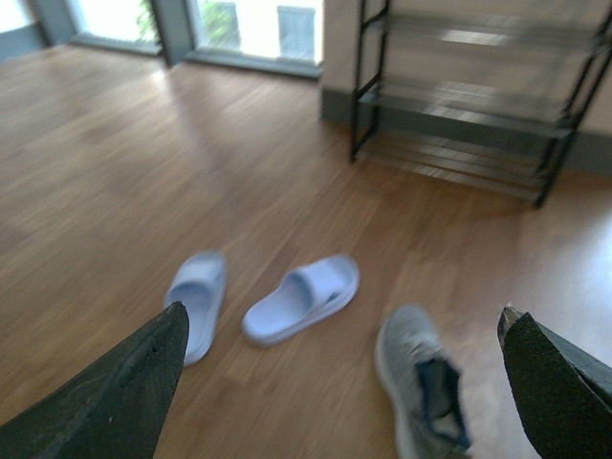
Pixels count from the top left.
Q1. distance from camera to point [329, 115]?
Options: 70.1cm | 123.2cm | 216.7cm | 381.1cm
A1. 123.2cm

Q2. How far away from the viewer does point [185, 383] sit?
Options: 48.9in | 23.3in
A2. 23.3in

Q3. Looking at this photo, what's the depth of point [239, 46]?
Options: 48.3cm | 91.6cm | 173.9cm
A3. 173.9cm

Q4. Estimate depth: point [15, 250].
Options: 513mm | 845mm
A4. 845mm

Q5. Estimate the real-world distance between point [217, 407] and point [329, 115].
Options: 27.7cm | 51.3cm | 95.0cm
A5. 95.0cm

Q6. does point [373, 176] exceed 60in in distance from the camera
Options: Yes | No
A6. No

